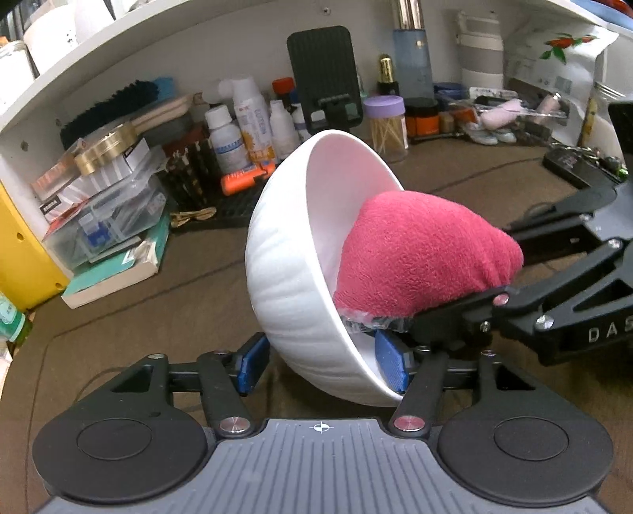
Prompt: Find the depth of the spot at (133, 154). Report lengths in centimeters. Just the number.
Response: 25.2

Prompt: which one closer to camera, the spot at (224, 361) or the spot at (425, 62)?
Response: spot at (224, 361)

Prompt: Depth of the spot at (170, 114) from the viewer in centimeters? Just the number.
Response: 29.5

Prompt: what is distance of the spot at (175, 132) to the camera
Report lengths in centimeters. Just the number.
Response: 31.0

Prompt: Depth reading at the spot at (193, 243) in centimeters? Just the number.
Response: 28.6

